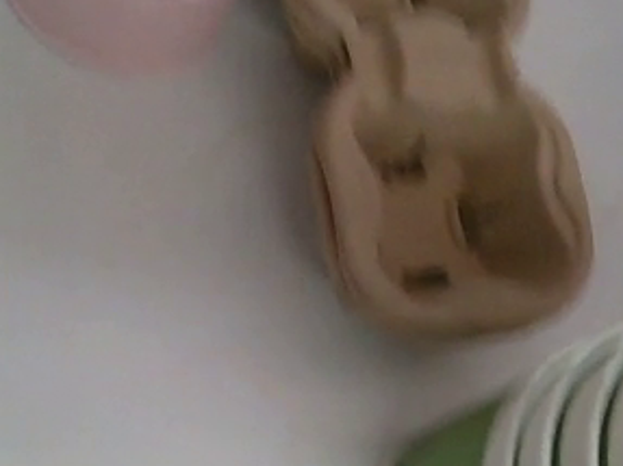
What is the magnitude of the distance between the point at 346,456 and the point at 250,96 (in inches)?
6.01

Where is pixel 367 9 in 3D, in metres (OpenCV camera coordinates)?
(0.024, -0.095, 0.372)

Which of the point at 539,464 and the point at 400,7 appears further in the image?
the point at 400,7

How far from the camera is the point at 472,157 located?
0.36 m

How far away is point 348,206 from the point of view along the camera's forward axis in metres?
0.29

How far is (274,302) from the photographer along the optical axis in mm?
335

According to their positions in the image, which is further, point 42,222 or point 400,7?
point 400,7

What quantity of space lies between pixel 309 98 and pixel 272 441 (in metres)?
0.15

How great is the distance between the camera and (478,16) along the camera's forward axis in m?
0.36

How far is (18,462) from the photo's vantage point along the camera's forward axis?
280 mm

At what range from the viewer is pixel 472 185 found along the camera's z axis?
0.36 m

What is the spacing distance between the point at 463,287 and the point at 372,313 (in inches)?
1.41

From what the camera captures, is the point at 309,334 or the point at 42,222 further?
the point at 309,334

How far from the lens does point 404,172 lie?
35.3 centimetres

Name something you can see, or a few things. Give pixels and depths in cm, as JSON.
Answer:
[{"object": "brown cardboard cup carrier", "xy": [437, 139], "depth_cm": 34.6}]

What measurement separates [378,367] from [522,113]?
0.380ft

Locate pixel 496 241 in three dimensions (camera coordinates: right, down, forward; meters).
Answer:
(0.075, 0.004, 0.346)

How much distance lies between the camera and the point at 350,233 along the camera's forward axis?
0.29 meters
